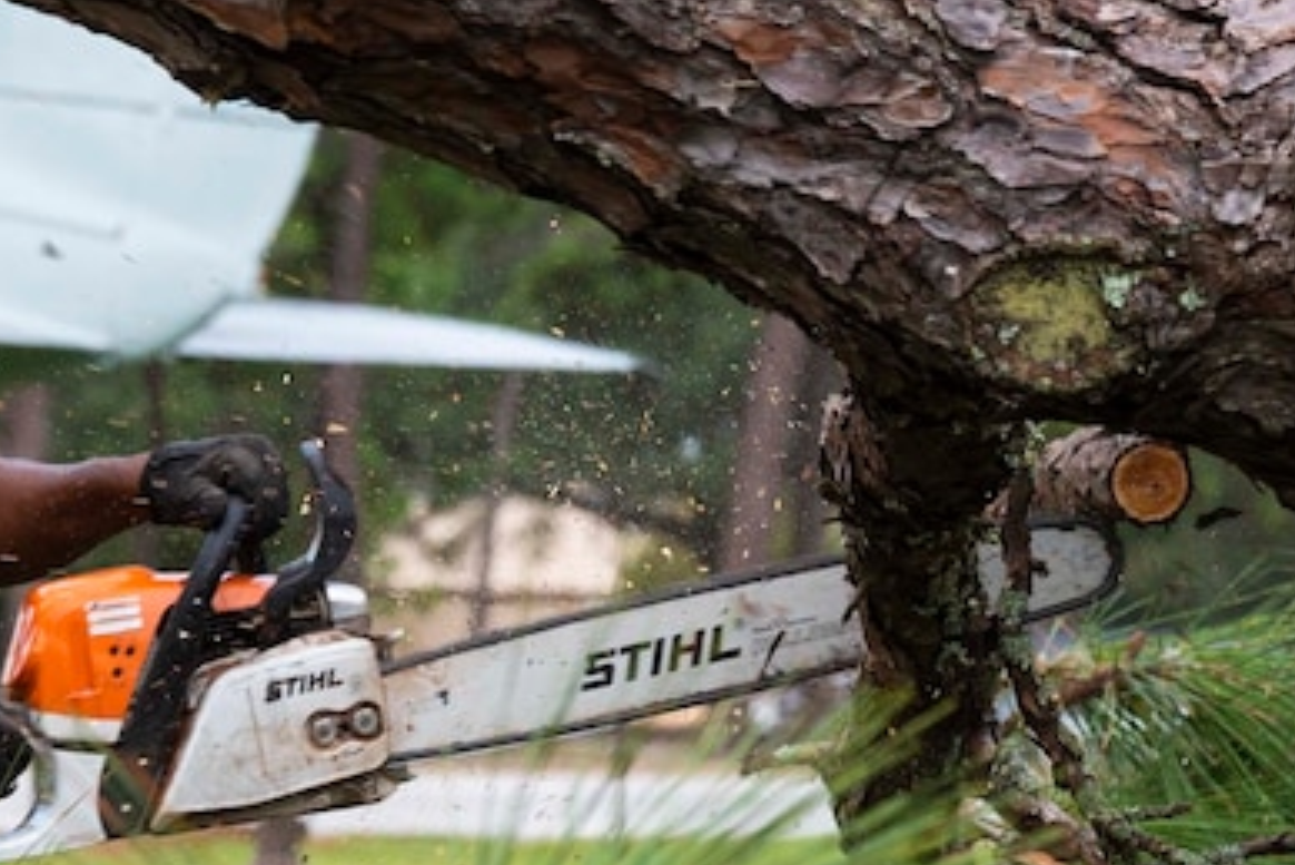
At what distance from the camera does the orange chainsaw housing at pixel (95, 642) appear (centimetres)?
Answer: approximately 445.5 centimetres
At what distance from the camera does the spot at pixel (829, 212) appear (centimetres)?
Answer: approximately 368.5 centimetres
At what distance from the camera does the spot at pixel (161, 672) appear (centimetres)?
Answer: approximately 438.3 centimetres
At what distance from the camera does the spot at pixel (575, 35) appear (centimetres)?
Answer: approximately 364.5 centimetres
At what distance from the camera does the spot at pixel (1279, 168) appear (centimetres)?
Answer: approximately 367.8 centimetres
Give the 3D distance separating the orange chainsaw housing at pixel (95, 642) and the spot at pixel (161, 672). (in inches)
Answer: approximately 3.9 inches
